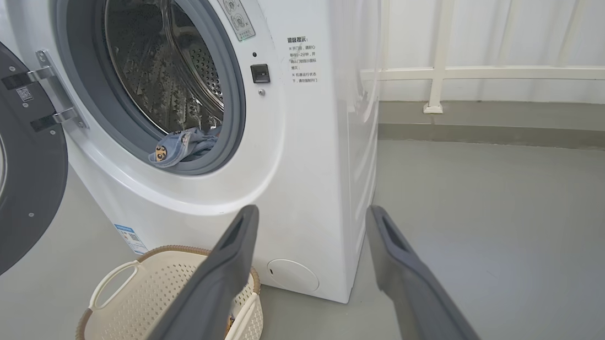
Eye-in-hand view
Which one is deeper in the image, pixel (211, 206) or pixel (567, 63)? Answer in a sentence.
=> I think pixel (567, 63).
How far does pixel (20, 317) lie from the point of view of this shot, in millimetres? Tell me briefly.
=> Estimated at 596 millimetres.
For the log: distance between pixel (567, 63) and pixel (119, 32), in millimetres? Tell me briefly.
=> Somewhere around 1233 millimetres.
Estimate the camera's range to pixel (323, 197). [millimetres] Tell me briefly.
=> About 368 millimetres from the camera.
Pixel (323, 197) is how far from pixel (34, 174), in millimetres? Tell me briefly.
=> About 455 millimetres, straight-line.
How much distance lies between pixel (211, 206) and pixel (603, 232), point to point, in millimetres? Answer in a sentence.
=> They're about 841 millimetres apart.
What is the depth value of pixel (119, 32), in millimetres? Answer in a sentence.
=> It's 480 millimetres away.
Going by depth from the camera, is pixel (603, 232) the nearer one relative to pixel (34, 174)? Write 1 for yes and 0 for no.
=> 0
